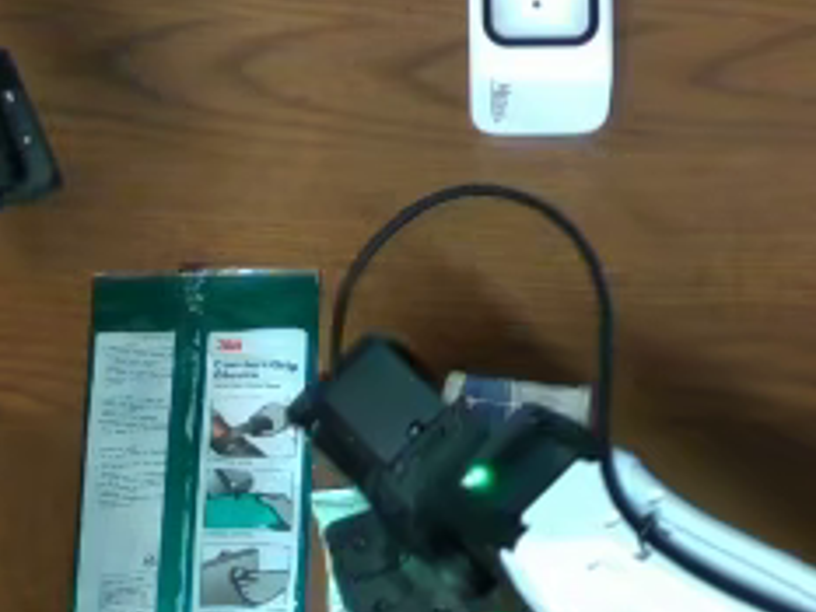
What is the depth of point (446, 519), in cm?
62.9
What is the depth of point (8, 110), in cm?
69.8
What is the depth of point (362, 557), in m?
0.799
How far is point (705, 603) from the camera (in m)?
0.547
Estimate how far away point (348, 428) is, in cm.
70.3
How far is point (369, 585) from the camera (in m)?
0.797
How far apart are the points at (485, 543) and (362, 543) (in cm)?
19.9
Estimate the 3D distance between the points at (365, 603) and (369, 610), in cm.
0.4
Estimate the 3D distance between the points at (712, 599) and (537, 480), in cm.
10.4
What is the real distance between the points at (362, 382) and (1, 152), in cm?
18.1
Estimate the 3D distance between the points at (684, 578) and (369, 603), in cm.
27.0
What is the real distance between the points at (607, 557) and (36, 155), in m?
0.316
